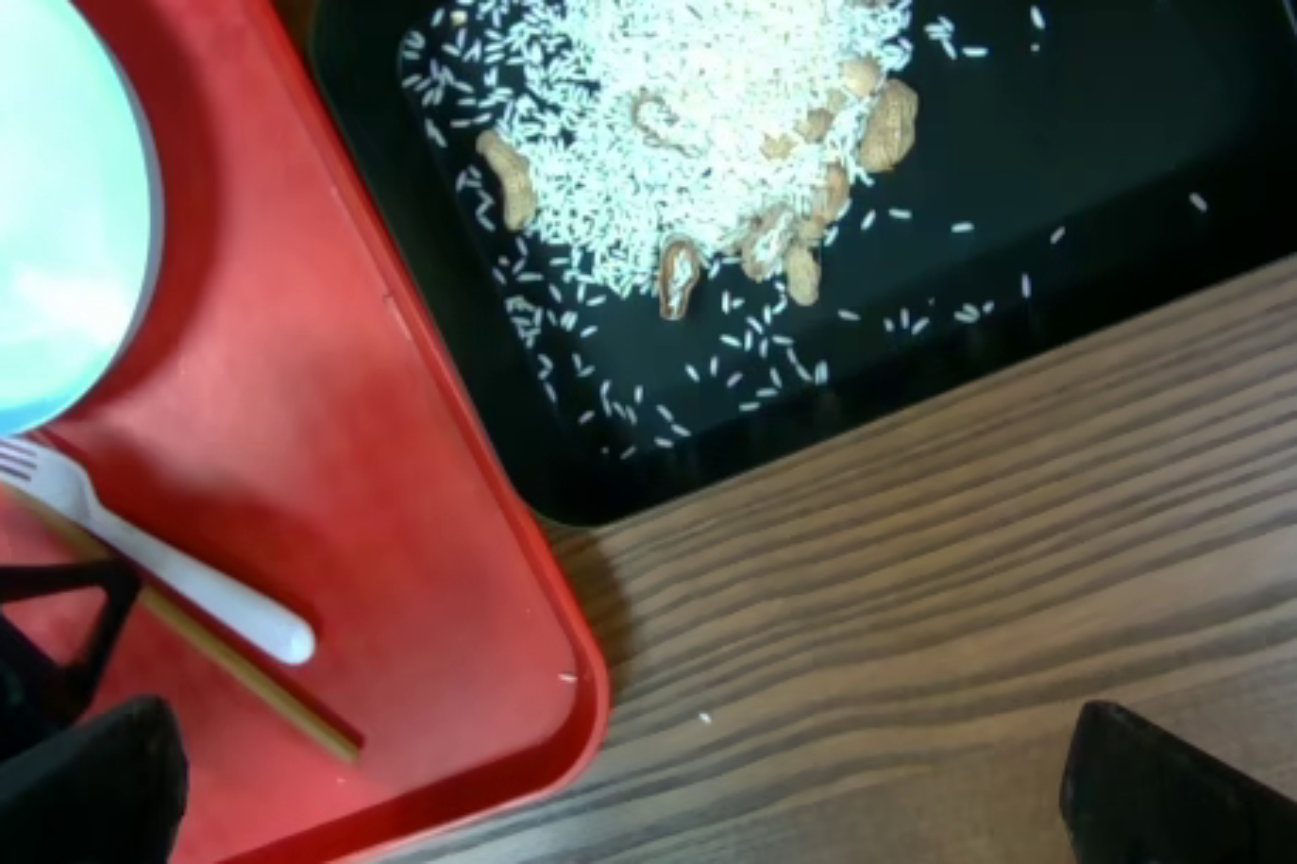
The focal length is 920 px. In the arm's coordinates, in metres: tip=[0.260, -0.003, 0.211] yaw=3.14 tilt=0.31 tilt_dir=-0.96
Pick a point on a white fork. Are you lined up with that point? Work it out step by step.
White fork: pixel (18, 463)
Spot straight below the gripper: (744, 397)
Error right in the picture ≈ -0.290 m
Error up in the picture ≈ -0.037 m
Picture right, in the arm's axes = (cos(yaw), sin(yaw)) = (cos(3.14), sin(3.14)) = (-1.000, 0.002)
Picture up, in the arm's axes = (-sin(yaw), cos(yaw)) = (-0.002, -1.000)
Move = error right · picture right + error up · picture up = -0.290 · (-1.000, 0.002) + (-0.037) · (-0.002, -1.000) = (0.290, 0.036) m
Goal = tip + move = (0.260, -0.003) + (0.290, 0.036) = (0.550, 0.033) m
Length of the move = √(0.290² + 0.036²) = 0.292 m
Lined up (within 0.02 m)? 0.292 ≥ 0.02, so no
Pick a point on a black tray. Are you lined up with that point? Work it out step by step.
Black tray: pixel (1244, 77)
Spot straight below the gripper: (744, 397)
Error right in the picture ≈ 0.140 m
Error up in the picture ≈ 0.099 m
Picture right, in the arm's axes = (cos(yaw), sin(yaw)) = (cos(3.14), sin(3.14)) = (-1.000, 0.002)
Picture up, in the arm's axes = (-sin(yaw), cos(yaw)) = (-0.002, -1.000)
Move = error right · picture right + error up · picture up = 0.140 · (-1.000, 0.002) + 0.099 · (-0.002, -1.000) = (-0.140, -0.099) m
Goal = tip + move = (0.260, -0.003) + (-0.140, -0.099) = (0.120, -0.102) m
Length of the move = √((-0.140)² + (-0.099)²) = 0.171 m
Lined up (within 0.02 m)? 0.171 ≥ 0.02, so no
